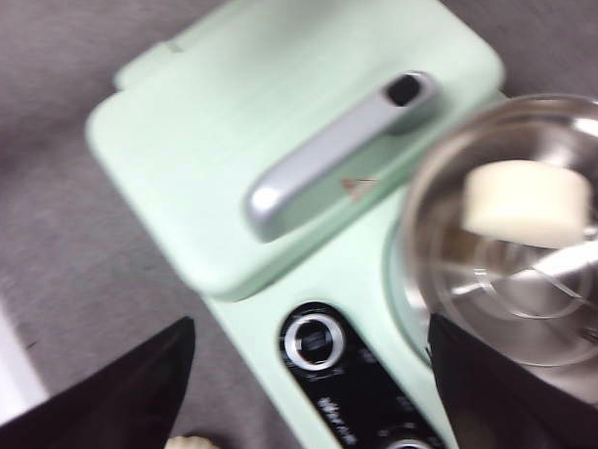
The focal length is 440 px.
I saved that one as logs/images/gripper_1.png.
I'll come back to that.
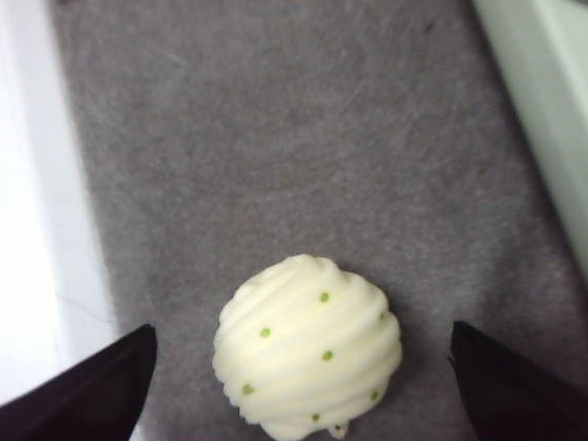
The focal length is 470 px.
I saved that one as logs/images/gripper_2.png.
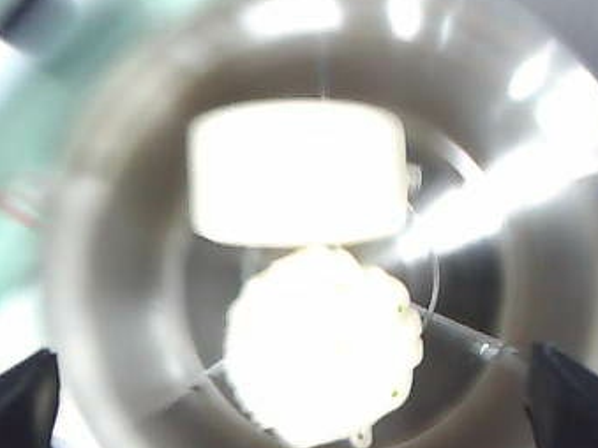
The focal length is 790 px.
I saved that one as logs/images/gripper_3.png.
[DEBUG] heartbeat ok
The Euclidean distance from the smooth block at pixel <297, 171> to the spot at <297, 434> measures 7.3 centimeters.
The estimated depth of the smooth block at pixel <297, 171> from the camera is 21.3 centimeters.
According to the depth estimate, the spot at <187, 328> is 23.8 centimeters from the camera.
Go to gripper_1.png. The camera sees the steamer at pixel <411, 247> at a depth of 21.1 centimeters.
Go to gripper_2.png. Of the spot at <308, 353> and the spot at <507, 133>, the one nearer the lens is the spot at <308, 353>.
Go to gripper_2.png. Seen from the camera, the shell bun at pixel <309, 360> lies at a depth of 13.0 centimeters.
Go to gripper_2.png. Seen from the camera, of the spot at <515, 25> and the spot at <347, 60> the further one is the spot at <347, 60>.
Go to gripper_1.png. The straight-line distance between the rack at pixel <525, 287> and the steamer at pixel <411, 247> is 8.5 centimeters.
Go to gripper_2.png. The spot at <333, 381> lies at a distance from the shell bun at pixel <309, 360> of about 0.9 centimeters.
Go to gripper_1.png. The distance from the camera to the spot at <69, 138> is 40.5 centimeters.
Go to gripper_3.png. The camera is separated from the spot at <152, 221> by 23.3 centimeters.
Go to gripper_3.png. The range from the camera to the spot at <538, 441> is 11.8 centimeters.
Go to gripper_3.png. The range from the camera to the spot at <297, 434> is 22.3 centimeters.
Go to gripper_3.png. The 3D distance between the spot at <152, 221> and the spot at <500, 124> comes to 10.2 centimeters.
